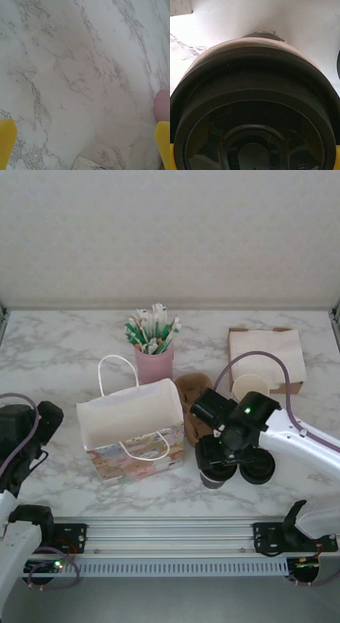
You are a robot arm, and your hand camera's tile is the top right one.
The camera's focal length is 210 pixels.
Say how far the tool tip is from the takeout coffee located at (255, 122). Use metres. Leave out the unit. 0.02
